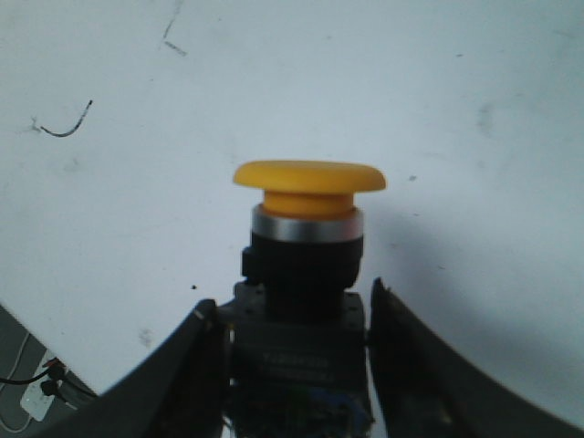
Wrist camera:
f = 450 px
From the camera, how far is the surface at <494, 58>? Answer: Around 224 mm.
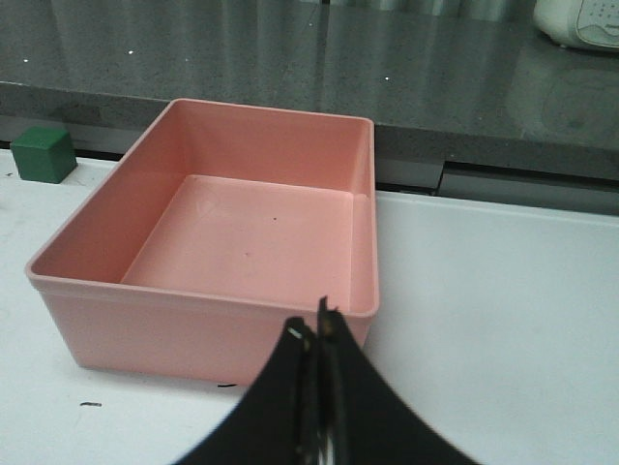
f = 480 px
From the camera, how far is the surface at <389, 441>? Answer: Around 66 mm.
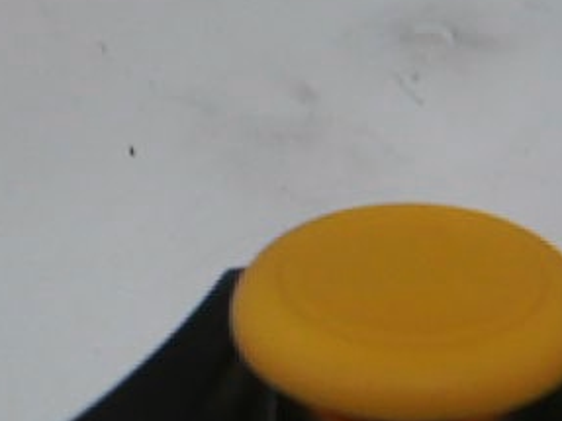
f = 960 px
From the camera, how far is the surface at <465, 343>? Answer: Around 96 mm.
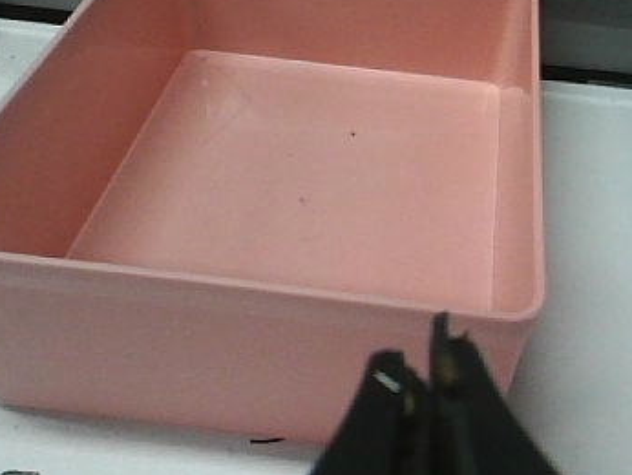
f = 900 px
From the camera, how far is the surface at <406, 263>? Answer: Around 479 mm.
